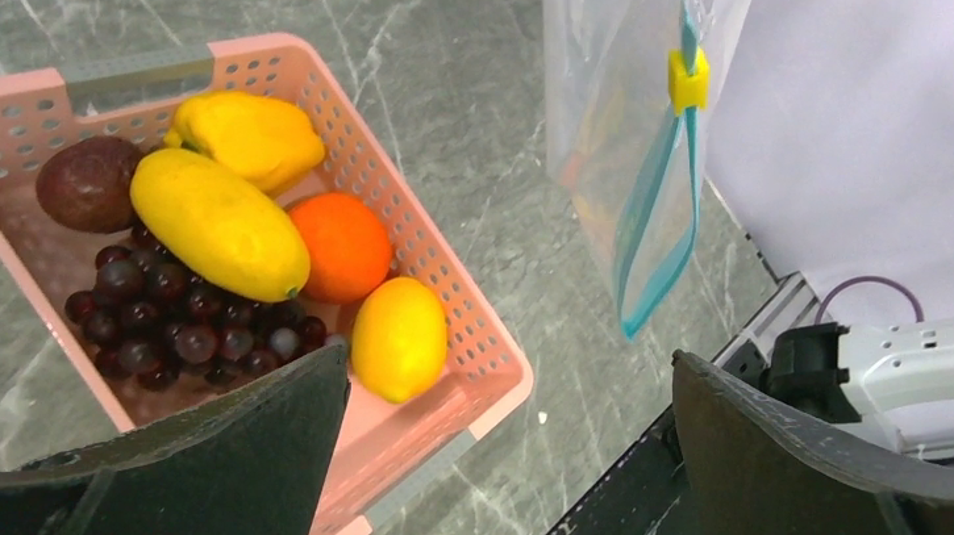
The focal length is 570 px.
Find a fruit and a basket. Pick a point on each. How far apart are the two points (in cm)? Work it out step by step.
Fruit: pixel (344, 232), depth ≈ 36.7 cm
Basket: pixel (49, 107), depth ≈ 30.1 cm
Difference across the image ≈ 15.0 cm
Depth difference = 36.7 − 30.1 = 6.6 cm
Straight-line distance = √(difference across the image² + depth difference²) = √(15.0² + 6.6²) = 16.4 cm
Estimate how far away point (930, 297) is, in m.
0.686
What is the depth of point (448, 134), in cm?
53.7
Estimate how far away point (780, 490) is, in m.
0.084
